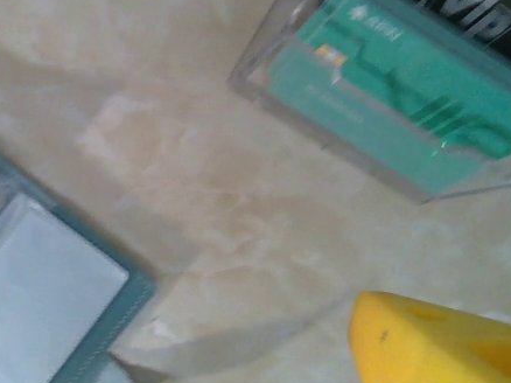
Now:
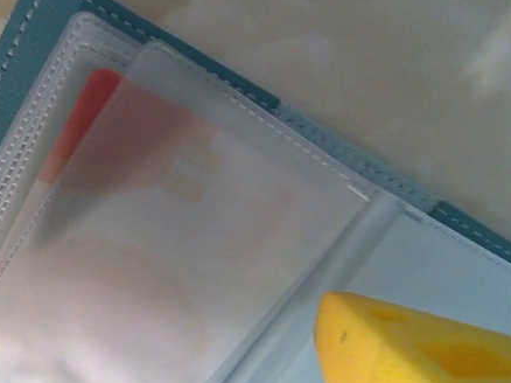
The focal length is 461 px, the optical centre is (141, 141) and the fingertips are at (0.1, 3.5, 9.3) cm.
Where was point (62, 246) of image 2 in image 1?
out of view
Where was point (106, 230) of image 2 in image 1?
out of view
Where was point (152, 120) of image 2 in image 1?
out of view
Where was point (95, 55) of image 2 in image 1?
out of view
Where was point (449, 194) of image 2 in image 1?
[69, 205]
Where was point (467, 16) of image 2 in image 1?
[77, 116]
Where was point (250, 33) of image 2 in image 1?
out of view
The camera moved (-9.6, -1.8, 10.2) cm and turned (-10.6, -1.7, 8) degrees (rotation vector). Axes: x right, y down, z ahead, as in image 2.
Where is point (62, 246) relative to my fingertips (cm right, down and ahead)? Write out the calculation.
Match in image 1: out of view, so can't triangulate
Depth by eye: about 9.7 cm
Right of the camera = (x - centre x) * depth / focal length = (62 - 141) * 9.7 / 461 = -1.7 cm
Down from the camera = (y - centre y) * depth / focal length = (246 - 141) * 9.7 / 461 = 2.2 cm
Offset = (right, down, depth) - fingertips = (-1.7, 2.2, 9.7) - (0.1, 3.5, 9.3) = (-1.8, -1.3, 0.4) cm
Would the fingertips close on that exact spot? maybe
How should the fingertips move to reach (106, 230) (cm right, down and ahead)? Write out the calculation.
Match in image 1: out of view, so can't triangulate
Depth by eye: about 9.9 cm
Right of the camera = (x - centre x) * depth / focal length = (106 - 141) * 9.9 / 461 = -0.8 cm
Down from the camera = (y - centre y) * depth / focal length = (230 - 141) * 9.9 / 461 = 1.9 cm
Offset = (right, down, depth) - fingertips = (-0.8, 1.9, 9.9) - (0.1, 3.5, 9.3) = (-0.9, -1.6, 0.6) cm
Would the fingertips close on that exact spot? maybe
